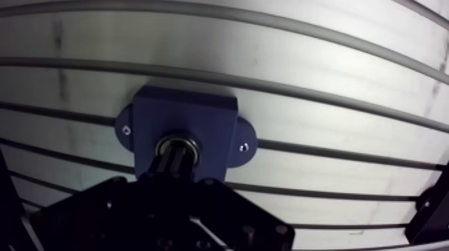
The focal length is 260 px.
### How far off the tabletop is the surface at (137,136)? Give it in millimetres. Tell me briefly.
It's 25 millimeters up.

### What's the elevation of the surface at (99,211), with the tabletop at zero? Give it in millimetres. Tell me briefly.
It's 107 millimeters up.

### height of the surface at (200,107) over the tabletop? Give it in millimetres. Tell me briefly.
It's 23 millimeters up.

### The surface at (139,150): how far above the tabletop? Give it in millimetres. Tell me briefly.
It's 25 millimeters up.

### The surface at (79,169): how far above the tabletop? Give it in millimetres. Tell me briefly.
It's 0 millimeters up.

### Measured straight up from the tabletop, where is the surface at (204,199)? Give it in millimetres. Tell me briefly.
Its height is 97 millimeters.

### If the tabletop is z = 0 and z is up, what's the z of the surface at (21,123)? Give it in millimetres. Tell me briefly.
Its height is 0 millimeters.

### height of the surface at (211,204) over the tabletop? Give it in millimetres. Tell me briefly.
It's 101 millimeters up.

